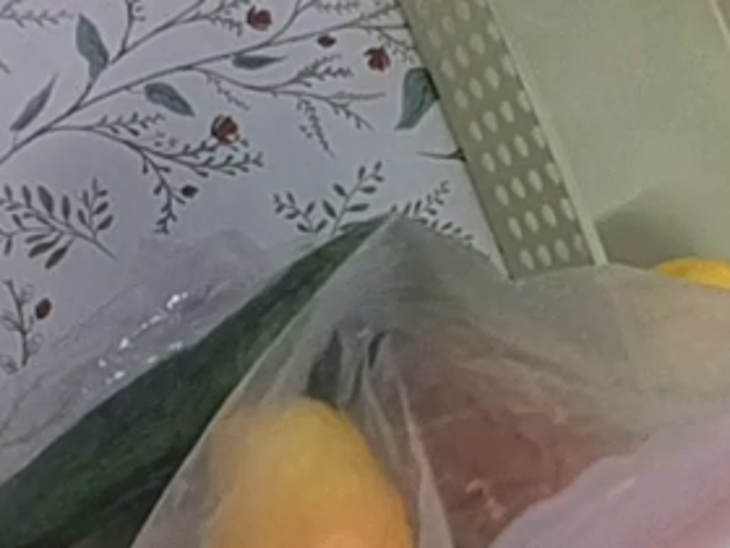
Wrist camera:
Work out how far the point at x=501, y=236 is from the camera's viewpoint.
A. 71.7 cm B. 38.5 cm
B. 38.5 cm
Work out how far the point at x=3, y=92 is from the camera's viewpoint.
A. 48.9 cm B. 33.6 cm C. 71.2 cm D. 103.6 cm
B. 33.6 cm
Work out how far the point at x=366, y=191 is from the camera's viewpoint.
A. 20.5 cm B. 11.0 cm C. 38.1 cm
C. 38.1 cm
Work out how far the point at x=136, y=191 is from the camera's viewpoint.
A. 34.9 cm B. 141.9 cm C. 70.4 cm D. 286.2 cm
A. 34.9 cm
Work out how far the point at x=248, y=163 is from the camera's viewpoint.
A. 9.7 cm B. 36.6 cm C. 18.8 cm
B. 36.6 cm
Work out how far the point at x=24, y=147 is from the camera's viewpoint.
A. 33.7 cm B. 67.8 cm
A. 33.7 cm
